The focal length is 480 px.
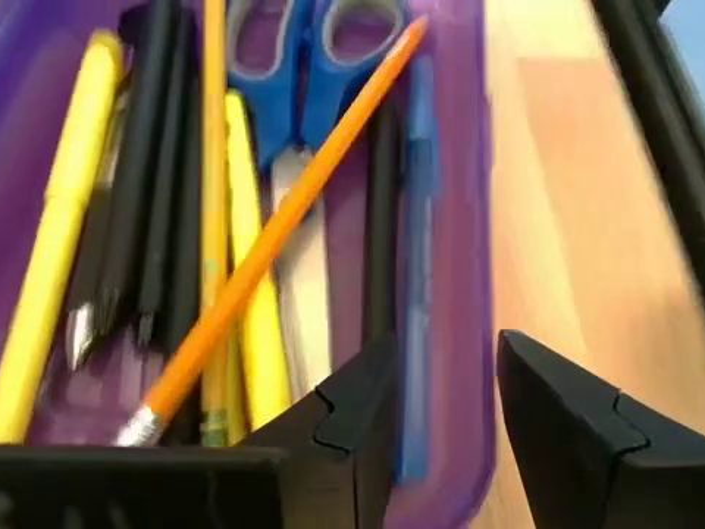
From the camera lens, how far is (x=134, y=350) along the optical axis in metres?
0.137

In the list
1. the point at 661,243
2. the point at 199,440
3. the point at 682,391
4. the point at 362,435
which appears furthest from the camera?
the point at 661,243

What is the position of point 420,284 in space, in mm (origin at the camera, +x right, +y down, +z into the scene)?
(21, 6, 144)

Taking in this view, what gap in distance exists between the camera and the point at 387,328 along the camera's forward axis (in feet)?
0.453

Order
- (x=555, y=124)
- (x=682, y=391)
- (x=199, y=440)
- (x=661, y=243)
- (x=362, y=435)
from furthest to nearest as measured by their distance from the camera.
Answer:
(x=555, y=124) > (x=661, y=243) > (x=682, y=391) > (x=199, y=440) > (x=362, y=435)

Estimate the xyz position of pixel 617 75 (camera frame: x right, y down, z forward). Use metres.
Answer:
(0.122, -0.087, 0.209)

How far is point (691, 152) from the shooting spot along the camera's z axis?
7.24 inches

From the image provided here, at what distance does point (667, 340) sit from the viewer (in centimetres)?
15.4

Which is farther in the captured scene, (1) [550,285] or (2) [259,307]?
(1) [550,285]

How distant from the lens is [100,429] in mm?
132

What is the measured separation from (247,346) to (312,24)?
0.125 metres

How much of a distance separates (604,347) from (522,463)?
0.086 metres

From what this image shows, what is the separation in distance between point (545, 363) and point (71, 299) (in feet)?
0.409

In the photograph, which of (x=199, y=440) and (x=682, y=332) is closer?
(x=199, y=440)

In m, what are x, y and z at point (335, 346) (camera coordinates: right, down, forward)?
(-0.005, 0.024, 0.142)

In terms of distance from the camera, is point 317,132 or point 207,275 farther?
point 317,132

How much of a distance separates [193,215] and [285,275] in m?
0.033

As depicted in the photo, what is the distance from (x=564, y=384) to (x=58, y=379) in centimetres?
13.2

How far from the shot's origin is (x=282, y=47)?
0.558 feet

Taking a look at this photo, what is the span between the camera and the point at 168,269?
0.466ft

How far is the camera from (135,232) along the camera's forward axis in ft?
0.465

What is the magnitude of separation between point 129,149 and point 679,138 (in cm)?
20.7

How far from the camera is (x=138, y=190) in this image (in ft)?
0.479
